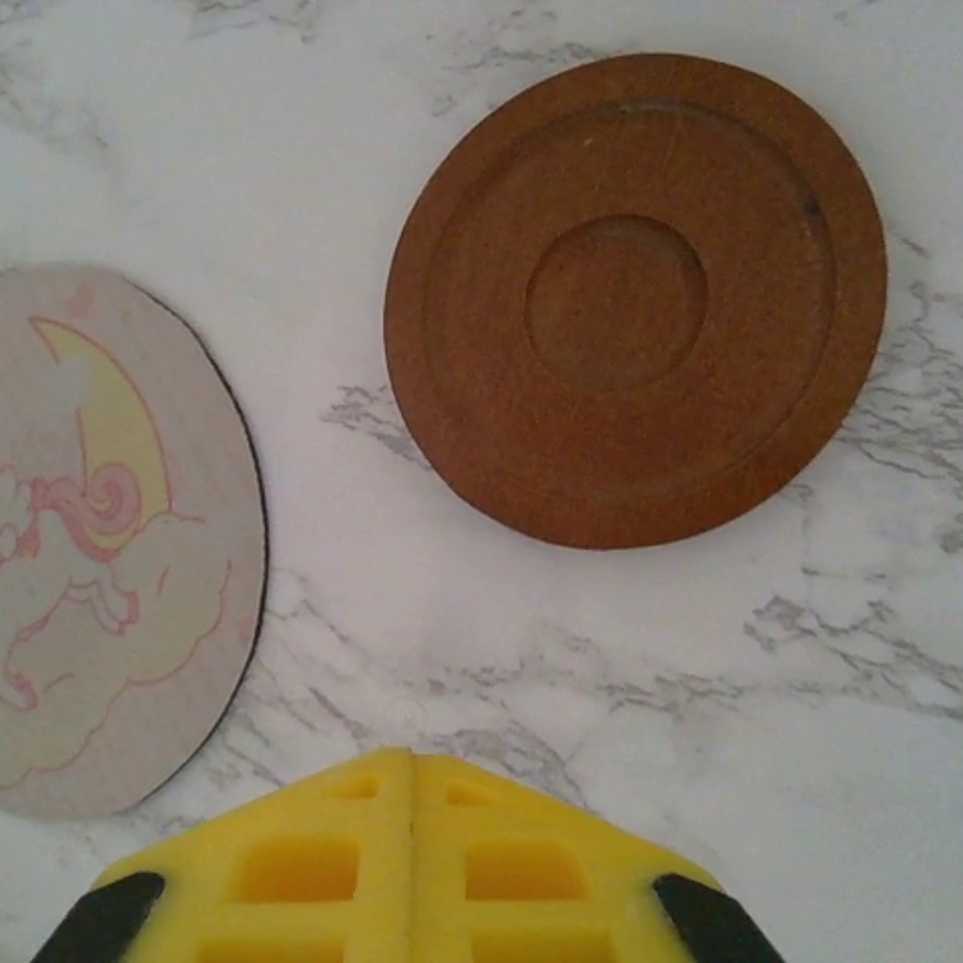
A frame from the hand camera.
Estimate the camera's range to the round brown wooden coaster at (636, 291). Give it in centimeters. around 17.8 cm
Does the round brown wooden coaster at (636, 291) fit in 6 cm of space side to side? no
